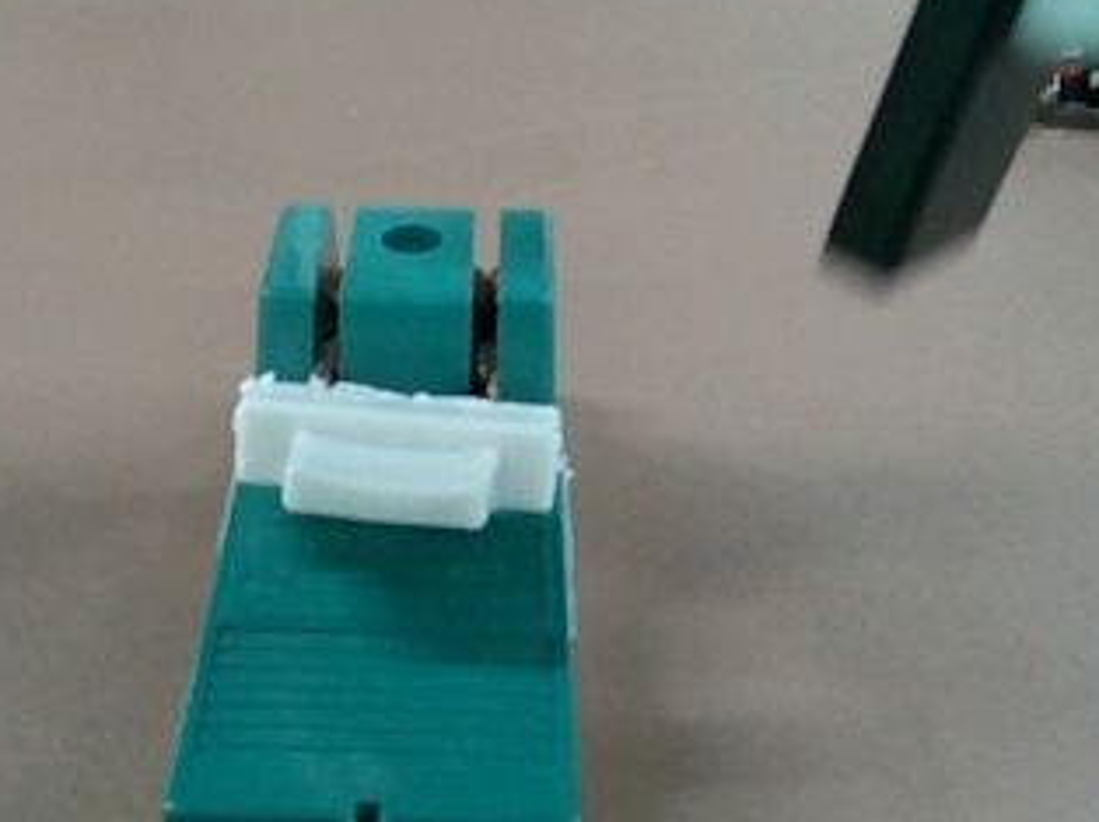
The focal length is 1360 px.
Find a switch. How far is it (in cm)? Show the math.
Position in the image: (379, 701)
Opposite edges: (211, 594), (575, 594)
Apparent size = 575 - 211 = 364 px
Actual size ≈ 4.3 cm
Depth = focal length × actual size / apparent size = 1360 × 4.3 / 364 = 16.1 cm
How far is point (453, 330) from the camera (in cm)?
18.4
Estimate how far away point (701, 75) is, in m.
0.373
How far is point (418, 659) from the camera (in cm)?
15.3
